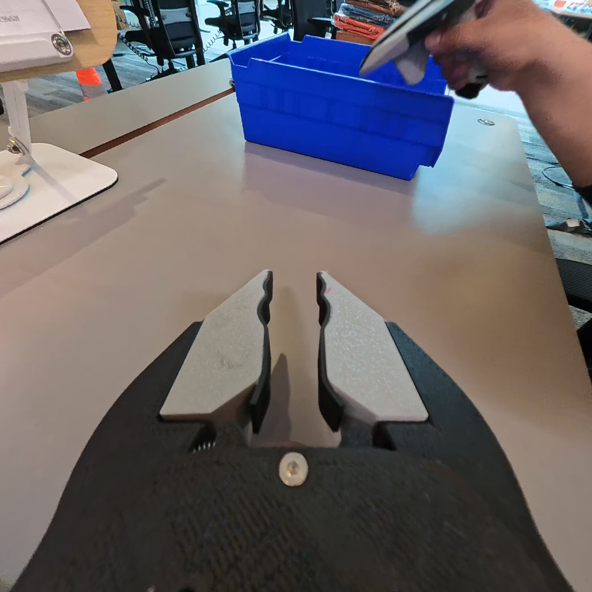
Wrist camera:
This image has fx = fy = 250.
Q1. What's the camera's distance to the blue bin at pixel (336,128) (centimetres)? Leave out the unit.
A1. 33.3

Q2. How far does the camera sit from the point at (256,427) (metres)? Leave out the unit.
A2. 0.144

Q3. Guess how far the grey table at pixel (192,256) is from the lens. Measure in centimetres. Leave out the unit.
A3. 24.2

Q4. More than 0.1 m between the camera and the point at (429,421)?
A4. No.

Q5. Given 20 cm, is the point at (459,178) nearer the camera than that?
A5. No.

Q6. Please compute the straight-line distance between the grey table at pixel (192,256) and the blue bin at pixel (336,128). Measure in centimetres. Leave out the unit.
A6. 25.9

